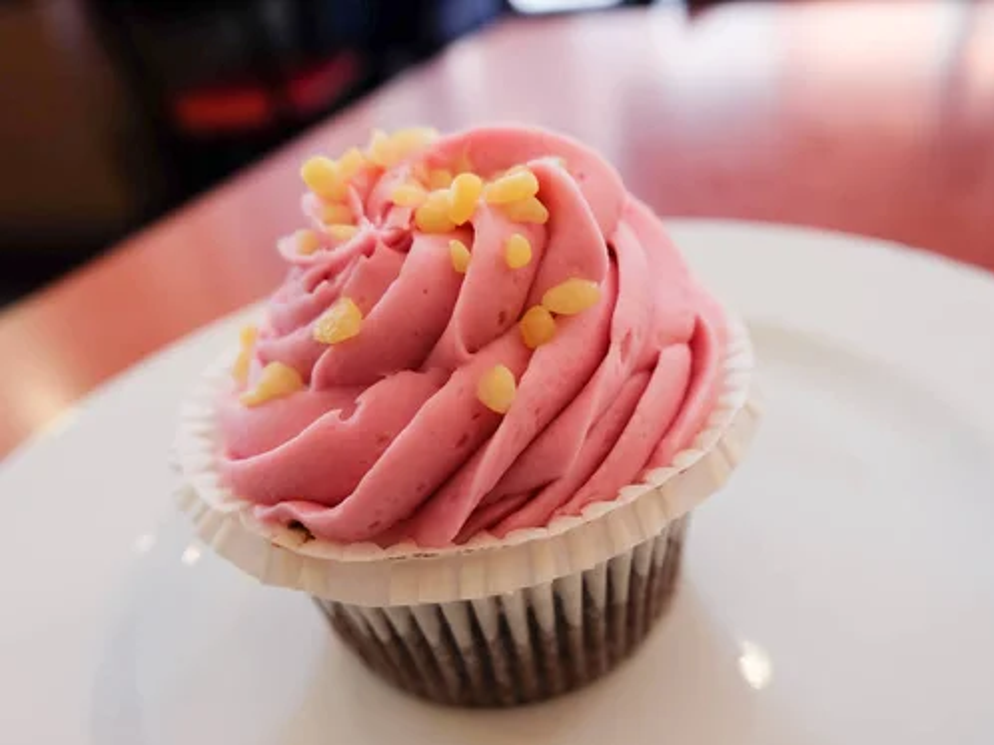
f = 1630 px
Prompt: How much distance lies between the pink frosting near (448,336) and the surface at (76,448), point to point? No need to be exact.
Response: Approx. 9 cm.

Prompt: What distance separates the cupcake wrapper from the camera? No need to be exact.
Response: Approx. 21 cm.

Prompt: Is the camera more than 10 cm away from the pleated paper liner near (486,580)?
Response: Yep.

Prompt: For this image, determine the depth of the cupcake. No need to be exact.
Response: Approx. 20 cm.

